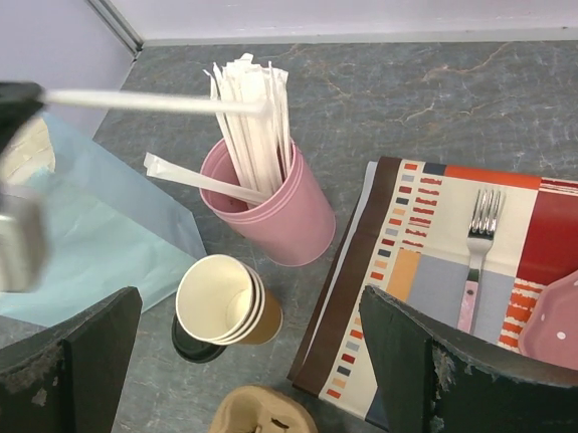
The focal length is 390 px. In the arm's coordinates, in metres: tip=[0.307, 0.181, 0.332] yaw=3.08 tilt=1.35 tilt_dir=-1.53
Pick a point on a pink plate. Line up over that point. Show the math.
Pink plate: at (548, 339)
Where the gripper would land: (377, 383)
Error right in the picture ≈ 0.158 m
Error up in the picture ≈ 0.029 m
Picture right, in the arm's axes = (cos(yaw), sin(yaw)) = (cos(3.08), sin(3.08)) = (-0.998, 0.062)
Picture up, in the arm's axes = (-sin(yaw), cos(yaw)) = (-0.062, -0.998)
Move = error right · picture right + error up · picture up = 0.158 · (-0.998, 0.062) + 0.029 · (-0.062, -0.998) = (-0.159, -0.019) m
Goal = tip + move = (0.307, 0.181) + (-0.159, -0.019) = (0.148, 0.162) m
Length of the move = √((-0.159)² + (-0.019)²) = 0.160 m
Lined up to begin with (within 0.02 m)? 0.160 ≥ 0.02, so no
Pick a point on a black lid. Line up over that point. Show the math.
Black lid: at (194, 351)
Where the gripper would land: (377, 383)
Error right in the picture ≈ -0.221 m
Error up in the picture ≈ 0.051 m
Picture right, in the arm's axes = (cos(yaw), sin(yaw)) = (cos(3.08), sin(3.08)) = (-0.998, 0.062)
Picture up, in the arm's axes = (-sin(yaw), cos(yaw)) = (-0.062, -0.998)
Move = error right · picture right + error up · picture up = -0.221 · (-0.998, 0.062) + 0.051 · (-0.062, -0.998) = (0.217, -0.065) m
Goal = tip + move = (0.307, 0.181) + (0.217, -0.065) = (0.524, 0.116) m
Length of the move = √(0.217² + (-0.065)²) = 0.227 m
Lined up to begin with (within 0.02 m)? 0.227 ≥ 0.02, so no
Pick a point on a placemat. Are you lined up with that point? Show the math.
Placemat: at (402, 246)
Where the gripper would land: (377, 383)
Error right in the picture ≈ 0.048 m
Error up in the picture ≈ 0.146 m
Picture right, in the arm's axes = (cos(yaw), sin(yaw)) = (cos(3.08), sin(3.08)) = (-0.998, 0.062)
Picture up, in the arm's axes = (-sin(yaw), cos(yaw)) = (-0.062, -0.998)
Move = error right · picture right + error up · picture up = 0.048 · (-0.998, 0.062) + 0.146 · (-0.062, -0.998) = (-0.057, -0.143) m
Goal = tip + move = (0.307, 0.181) + (-0.057, -0.143) = (0.250, 0.038) m
Length of the move = √((-0.057)² + (-0.143)²) = 0.154 m
Lined up (within 0.02 m)? 0.154 ≥ 0.02, so no
